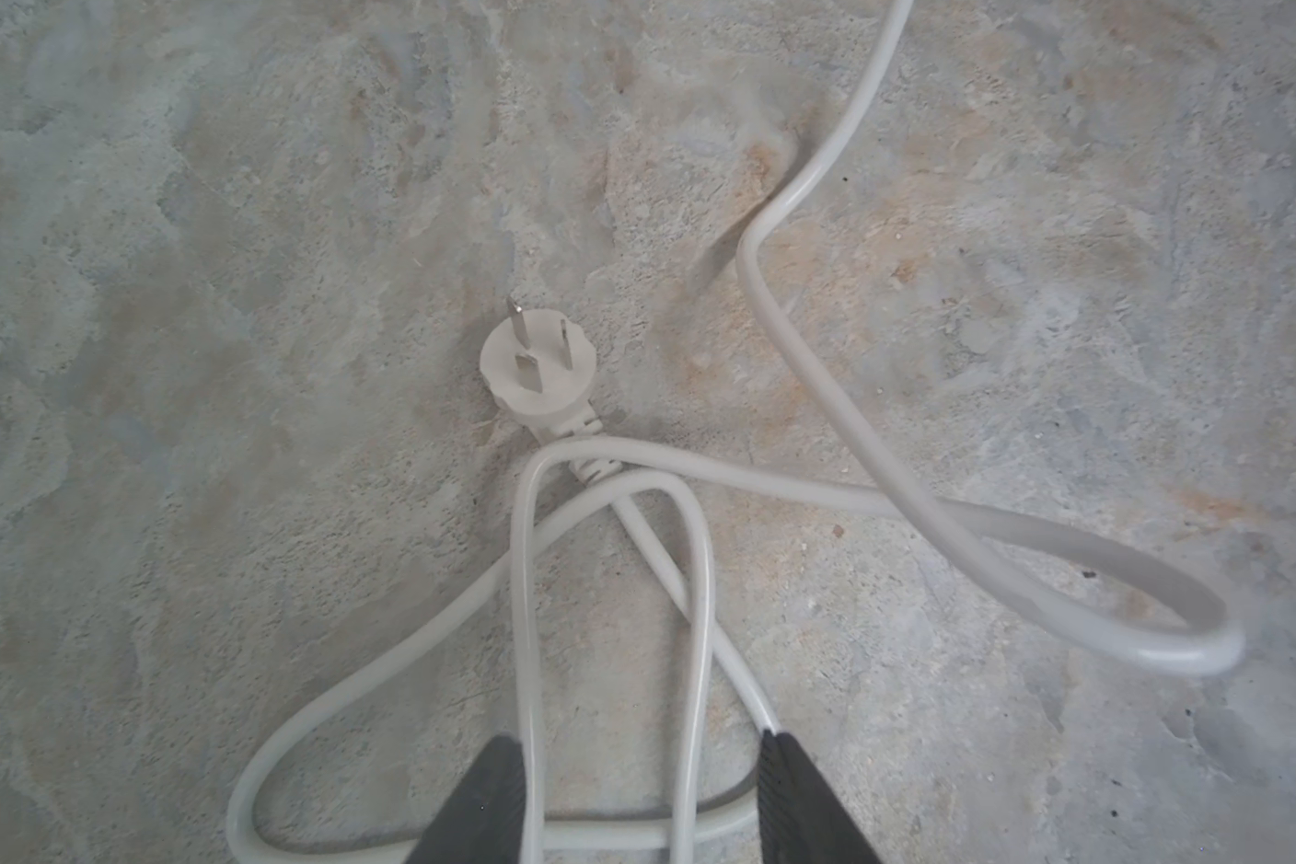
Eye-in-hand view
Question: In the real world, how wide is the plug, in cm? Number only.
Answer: 3.8

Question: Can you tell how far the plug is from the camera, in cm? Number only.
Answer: 20.6

